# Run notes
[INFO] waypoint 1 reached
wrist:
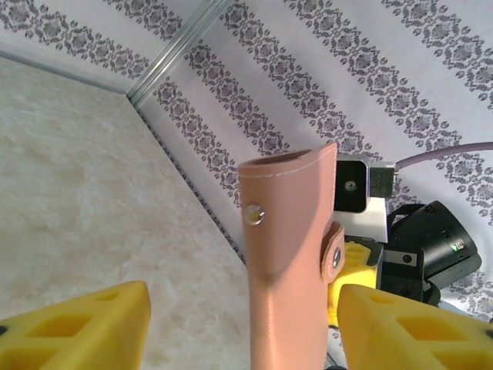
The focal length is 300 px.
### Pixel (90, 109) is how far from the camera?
0.626 m.

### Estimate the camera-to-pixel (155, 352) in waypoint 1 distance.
0.375 m.

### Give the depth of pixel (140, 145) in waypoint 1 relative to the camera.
0.685 m.

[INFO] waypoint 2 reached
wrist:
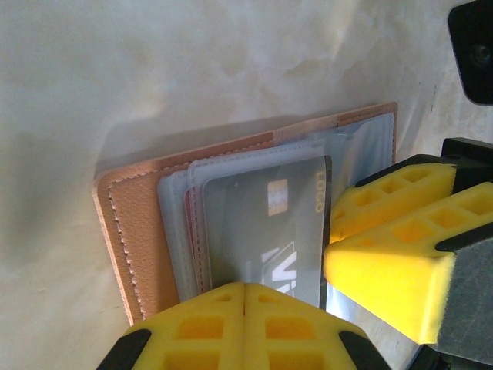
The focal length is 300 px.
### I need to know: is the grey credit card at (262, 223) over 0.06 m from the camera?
Yes.

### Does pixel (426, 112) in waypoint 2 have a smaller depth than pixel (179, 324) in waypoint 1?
Yes.

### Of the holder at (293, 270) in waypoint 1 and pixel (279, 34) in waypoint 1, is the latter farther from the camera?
Yes.

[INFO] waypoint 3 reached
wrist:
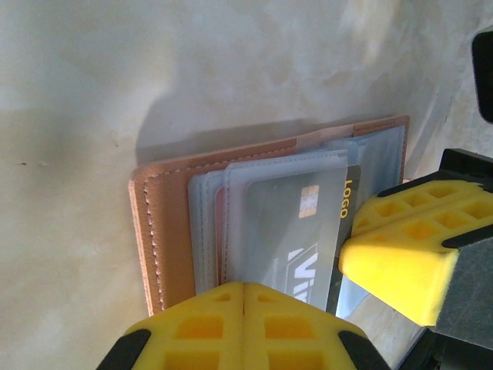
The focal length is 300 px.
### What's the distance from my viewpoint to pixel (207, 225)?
0.085 m.

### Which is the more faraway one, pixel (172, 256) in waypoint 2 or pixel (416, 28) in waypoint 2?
Pixel (416, 28) in waypoint 2.

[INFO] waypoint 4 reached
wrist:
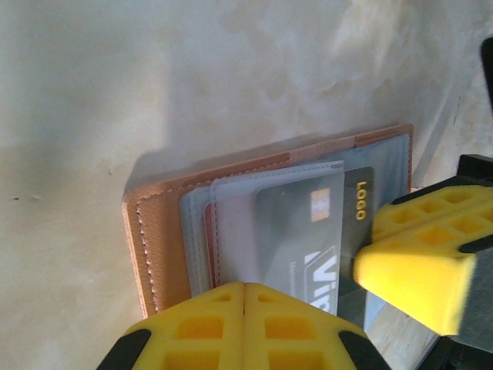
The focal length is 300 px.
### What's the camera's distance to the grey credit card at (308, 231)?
0.106 m.

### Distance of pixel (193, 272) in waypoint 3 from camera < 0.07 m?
No.

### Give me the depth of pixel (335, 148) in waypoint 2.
0.132 m.

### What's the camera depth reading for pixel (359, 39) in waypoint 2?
0.142 m.

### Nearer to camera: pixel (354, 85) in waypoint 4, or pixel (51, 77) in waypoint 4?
Pixel (51, 77) in waypoint 4.

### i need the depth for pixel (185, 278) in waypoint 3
0.088 m.

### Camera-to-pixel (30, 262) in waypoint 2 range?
0.066 m.

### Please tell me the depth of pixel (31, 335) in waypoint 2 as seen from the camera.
0.068 m.

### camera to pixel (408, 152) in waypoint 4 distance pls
0.162 m.

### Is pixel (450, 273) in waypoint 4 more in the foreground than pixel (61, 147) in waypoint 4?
No.

